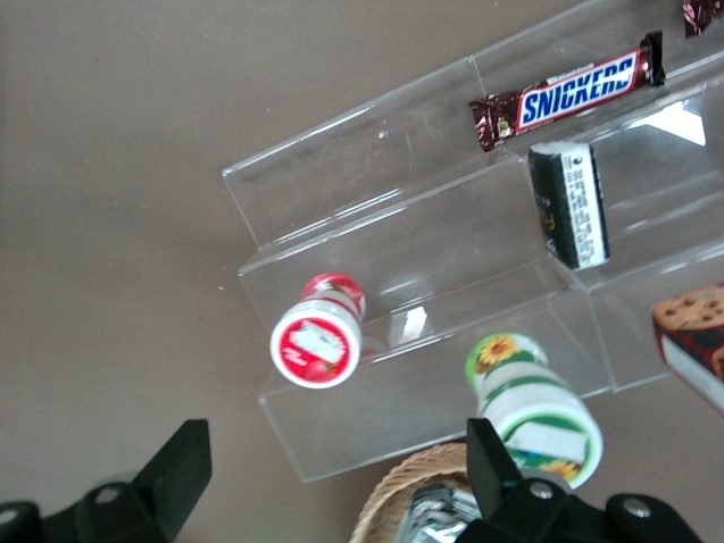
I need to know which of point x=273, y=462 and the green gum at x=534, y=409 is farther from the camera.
point x=273, y=462
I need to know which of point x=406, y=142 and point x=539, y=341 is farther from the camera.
point x=406, y=142
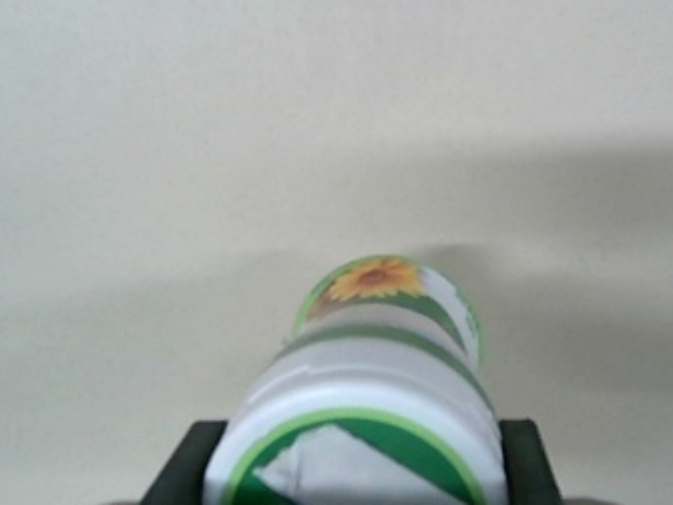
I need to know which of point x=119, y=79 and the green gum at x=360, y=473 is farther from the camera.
point x=119, y=79
